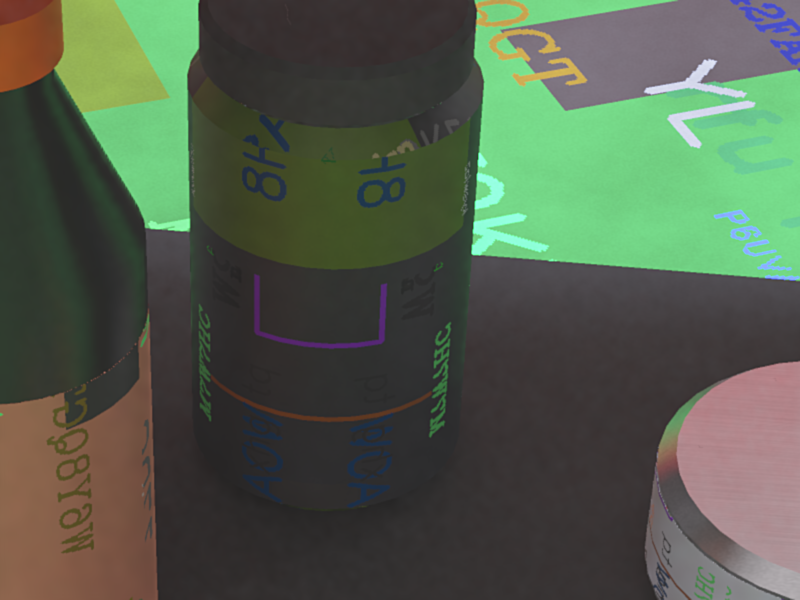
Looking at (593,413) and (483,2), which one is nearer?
(593,413)

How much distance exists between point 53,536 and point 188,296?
0.186 m

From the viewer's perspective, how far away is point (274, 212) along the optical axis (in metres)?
0.510

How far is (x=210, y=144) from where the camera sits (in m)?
0.513

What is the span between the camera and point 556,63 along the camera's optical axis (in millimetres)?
769

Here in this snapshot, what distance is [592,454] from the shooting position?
588 millimetres

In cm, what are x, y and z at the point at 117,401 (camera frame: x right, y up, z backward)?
(-5.3, -1.9, -44.6)

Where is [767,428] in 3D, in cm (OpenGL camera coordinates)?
(8.4, -2.9, -54.3)

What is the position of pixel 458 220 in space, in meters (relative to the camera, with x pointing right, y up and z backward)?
(0.013, 0.018, -0.528)

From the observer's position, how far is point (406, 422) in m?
0.550

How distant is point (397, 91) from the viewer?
0.496m

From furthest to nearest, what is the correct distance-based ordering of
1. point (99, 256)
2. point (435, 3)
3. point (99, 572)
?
point (435, 3) → point (99, 572) → point (99, 256)

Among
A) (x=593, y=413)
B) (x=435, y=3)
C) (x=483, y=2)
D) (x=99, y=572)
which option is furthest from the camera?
(x=483, y=2)

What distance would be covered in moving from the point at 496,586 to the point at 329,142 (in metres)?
0.117

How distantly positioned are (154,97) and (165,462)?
19.5 centimetres

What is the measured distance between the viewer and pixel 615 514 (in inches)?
22.44

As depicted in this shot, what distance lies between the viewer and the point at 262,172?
50.5 centimetres

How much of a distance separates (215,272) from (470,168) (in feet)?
0.203

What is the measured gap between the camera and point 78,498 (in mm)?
451

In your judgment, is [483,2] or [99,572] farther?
[483,2]

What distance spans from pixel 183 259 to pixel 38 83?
233mm

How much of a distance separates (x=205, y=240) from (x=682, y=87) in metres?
0.271
